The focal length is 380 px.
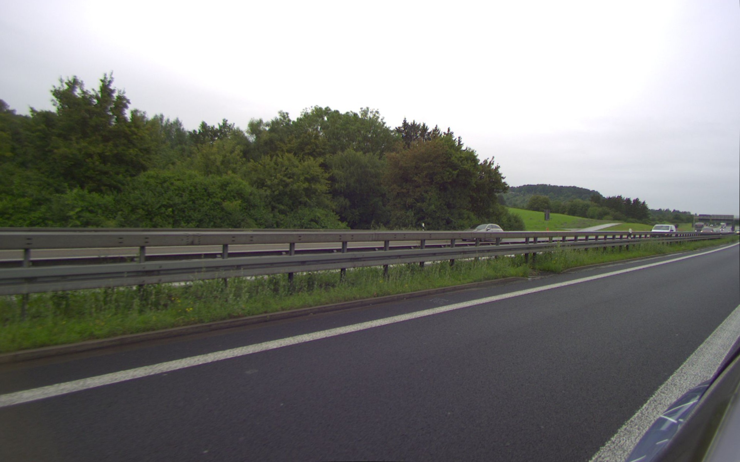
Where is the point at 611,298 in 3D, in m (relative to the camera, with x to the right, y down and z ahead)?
(5.21, 1.46, 8.11)

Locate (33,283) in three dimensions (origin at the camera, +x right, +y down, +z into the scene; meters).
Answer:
(-4.18, 0.69, 4.82)

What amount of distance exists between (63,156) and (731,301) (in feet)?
84.6

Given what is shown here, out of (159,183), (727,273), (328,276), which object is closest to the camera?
(328,276)

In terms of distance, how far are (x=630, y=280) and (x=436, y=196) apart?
2597cm

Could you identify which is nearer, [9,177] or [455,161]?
[9,177]

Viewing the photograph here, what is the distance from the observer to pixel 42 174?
18.8 meters

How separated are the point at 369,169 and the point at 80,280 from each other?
39.6 meters

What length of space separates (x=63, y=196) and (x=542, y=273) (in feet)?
69.7

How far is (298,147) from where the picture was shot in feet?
156

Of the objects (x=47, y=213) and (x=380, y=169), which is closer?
(x=47, y=213)

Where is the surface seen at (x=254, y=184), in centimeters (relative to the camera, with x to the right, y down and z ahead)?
(-812, -296, 2821)

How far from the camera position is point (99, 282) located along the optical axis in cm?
525

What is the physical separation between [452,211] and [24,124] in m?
32.6

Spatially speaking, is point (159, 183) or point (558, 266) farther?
point (159, 183)

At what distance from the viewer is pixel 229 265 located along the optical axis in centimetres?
647

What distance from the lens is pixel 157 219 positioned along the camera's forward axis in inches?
820

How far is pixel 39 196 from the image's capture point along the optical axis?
18232 millimetres

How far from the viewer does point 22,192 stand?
705 inches

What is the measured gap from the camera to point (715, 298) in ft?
26.9

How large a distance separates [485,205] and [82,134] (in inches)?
1432

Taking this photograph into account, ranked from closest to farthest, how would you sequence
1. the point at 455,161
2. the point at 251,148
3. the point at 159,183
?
the point at 159,183
the point at 455,161
the point at 251,148

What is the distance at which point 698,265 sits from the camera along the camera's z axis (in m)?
15.5
